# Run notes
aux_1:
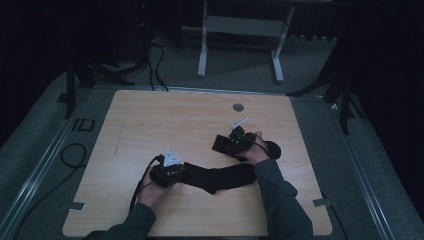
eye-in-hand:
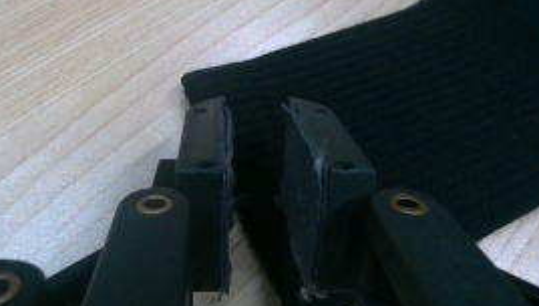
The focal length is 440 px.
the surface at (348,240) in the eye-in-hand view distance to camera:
7.9 cm.
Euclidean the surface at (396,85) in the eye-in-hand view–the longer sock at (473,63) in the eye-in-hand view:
3.5 cm.
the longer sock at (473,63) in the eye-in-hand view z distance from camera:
14.8 cm.
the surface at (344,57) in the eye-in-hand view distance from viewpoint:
13.2 cm.
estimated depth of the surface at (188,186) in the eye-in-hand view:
7.4 cm.
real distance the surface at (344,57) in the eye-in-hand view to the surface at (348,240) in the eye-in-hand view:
6.9 cm.
